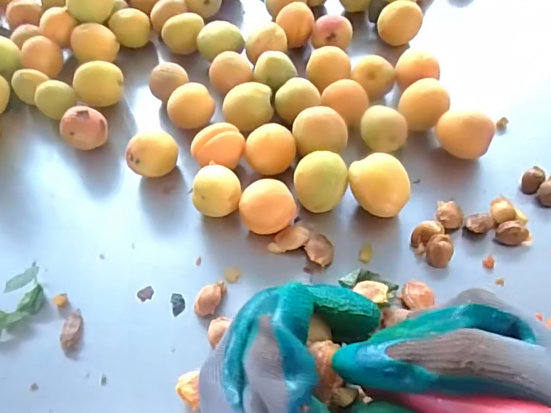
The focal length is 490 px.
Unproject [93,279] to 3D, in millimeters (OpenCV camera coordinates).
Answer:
(-142, 57, 376)

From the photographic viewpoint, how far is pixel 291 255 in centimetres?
38.5

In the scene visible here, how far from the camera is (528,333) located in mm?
176

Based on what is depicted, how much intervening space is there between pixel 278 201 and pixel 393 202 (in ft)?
0.293

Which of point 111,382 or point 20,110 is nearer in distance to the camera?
point 111,382

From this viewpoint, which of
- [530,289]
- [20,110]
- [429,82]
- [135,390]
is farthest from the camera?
[20,110]

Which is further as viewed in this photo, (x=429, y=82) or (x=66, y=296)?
(x=429, y=82)

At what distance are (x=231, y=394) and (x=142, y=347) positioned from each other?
17.3cm

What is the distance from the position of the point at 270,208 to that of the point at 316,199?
0.038m

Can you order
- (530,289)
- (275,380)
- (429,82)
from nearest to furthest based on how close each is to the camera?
(275,380) → (530,289) → (429,82)

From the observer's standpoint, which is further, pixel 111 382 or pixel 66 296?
pixel 66 296

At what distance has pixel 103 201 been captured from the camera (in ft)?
1.424

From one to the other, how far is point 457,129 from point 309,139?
12.3cm

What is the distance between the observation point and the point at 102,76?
0.451 metres

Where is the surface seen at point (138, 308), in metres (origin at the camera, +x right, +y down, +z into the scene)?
(-0.103, 0.076, 0.362)

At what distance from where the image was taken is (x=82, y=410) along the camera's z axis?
0.321 metres

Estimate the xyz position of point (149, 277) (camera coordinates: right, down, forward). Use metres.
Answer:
(-0.098, 0.055, 0.377)

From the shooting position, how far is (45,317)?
363mm

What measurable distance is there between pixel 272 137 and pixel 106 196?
163 mm

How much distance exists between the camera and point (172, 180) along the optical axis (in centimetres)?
42.9

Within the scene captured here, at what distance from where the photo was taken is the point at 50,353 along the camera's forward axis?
0.349 metres

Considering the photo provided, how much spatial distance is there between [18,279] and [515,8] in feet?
2.053

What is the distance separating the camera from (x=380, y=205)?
375 millimetres
